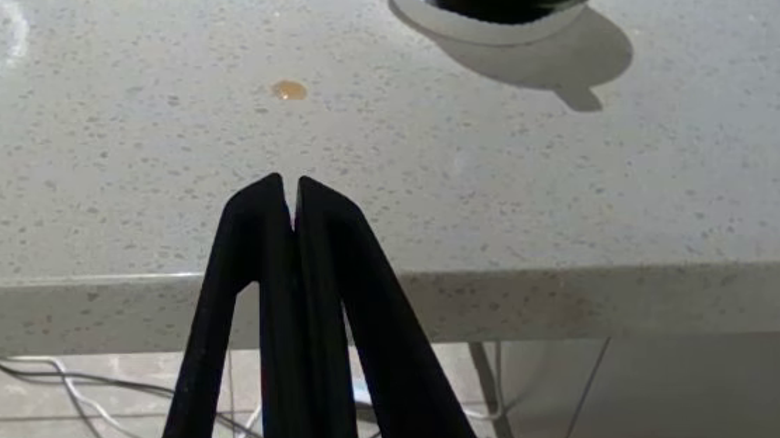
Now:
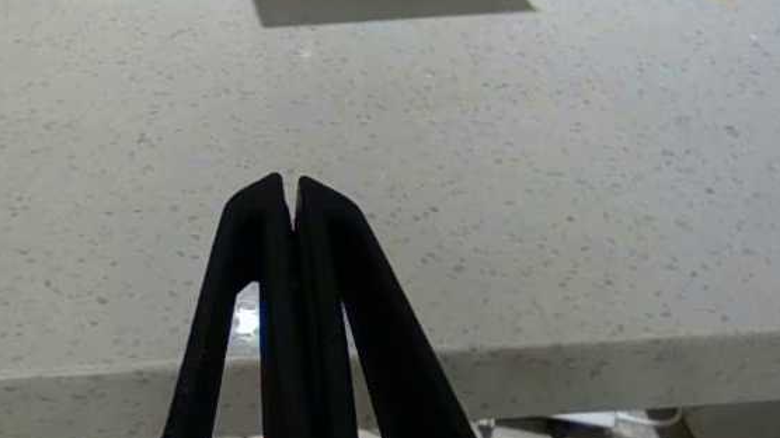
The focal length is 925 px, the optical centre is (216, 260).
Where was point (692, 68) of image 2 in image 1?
[186, 42]
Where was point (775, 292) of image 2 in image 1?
[87, 248]
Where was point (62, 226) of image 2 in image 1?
out of view
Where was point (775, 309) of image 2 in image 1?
[74, 263]
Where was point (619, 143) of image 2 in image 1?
[54, 110]
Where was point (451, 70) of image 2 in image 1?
out of view
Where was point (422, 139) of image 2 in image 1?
out of view
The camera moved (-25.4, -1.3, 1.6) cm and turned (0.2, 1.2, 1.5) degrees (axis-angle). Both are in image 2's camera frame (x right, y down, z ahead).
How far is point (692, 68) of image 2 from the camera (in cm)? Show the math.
Match in image 1: (186, 42)
Lens distortion: small
Corrected for the turn = (186, 42) rotated by (-0.2, -1.2, -1.5) degrees = (161, 46)
Shift in x = 161 − 692 = -531 px
Pixels from centre = 161 − 216 = -55 px
Depth = (focal length × move right − pixels from centre × move ahead) / shift = (925 × (-25.4) − (-55) × 1.6) / (-531) = (-23495 − (-88)) / (-531) = -23407 / (-531) = 44.1 cm
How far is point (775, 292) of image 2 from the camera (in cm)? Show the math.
Match in image 1: (87, 248)
Lens distortion: small
Corrected for the turn = (87, 248) rotated by (-0.2, -1.2, -1.5) degrees = (67, 255)
Shift in x = 67 − 775 = -708 px
Pixels from centre = 67 − 216 = -149 px
Depth = (focal length × move right − pixels from centre × move ahead) / shift = (925 × (-25.4) − (-149) × 1.6) / (-708) = (-23495 − (-238.4)) / (-708) = -23256.6 / (-708) = 32.8 cm
